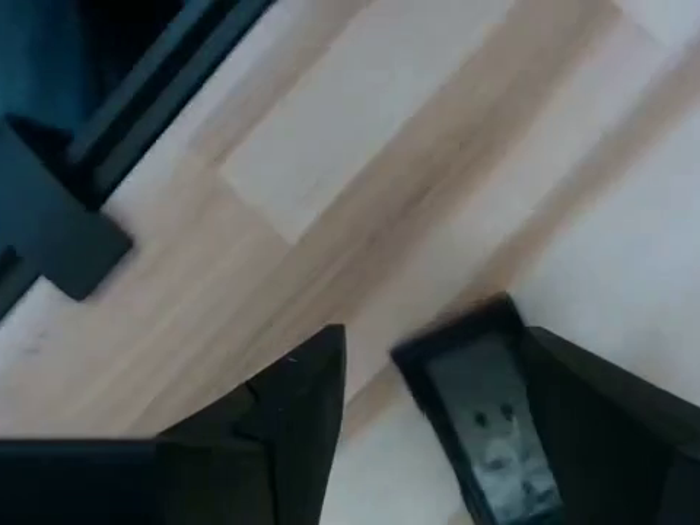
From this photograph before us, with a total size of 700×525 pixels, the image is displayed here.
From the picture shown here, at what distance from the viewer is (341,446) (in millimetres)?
136

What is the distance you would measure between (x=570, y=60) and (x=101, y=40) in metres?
0.138

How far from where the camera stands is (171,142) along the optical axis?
0.145 metres

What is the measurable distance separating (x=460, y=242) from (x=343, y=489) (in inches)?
3.07

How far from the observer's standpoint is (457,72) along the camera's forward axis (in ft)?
0.422

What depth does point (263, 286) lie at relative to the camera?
0.140 metres

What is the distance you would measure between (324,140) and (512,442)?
9.5 centimetres

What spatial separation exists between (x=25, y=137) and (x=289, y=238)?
0.276 feet

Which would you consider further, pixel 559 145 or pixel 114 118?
pixel 114 118

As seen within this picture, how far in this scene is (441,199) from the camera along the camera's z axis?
0.130 meters

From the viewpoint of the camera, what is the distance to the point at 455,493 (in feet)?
0.426

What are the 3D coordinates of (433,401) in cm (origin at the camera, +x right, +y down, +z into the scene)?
(2.1, 3.5, 11.8)

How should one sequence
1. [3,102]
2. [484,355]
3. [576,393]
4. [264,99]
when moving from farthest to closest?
[3,102]
[264,99]
[484,355]
[576,393]

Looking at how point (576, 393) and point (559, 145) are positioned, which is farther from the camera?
point (559, 145)

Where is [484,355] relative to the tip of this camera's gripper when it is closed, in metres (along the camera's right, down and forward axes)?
(0.014, 0.004, 0.007)

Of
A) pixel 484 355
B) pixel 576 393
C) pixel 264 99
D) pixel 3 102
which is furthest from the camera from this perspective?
pixel 3 102

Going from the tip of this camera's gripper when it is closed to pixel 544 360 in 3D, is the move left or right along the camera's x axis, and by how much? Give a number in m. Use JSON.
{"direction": "right", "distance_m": 0.018}

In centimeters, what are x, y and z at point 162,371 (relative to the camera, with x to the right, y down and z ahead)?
(-5.6, 3.3, 14.7)

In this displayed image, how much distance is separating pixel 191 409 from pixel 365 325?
58mm

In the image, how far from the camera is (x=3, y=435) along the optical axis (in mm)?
157

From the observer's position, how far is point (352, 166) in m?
0.135

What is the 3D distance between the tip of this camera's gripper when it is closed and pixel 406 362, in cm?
1.5

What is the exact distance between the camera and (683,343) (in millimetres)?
118

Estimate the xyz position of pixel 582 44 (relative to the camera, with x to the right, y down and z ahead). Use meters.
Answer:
(0.062, -0.058, 0.122)

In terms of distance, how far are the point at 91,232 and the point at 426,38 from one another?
112mm

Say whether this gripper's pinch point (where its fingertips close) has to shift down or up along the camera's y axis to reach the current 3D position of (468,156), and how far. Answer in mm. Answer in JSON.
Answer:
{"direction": "up", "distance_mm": 48}
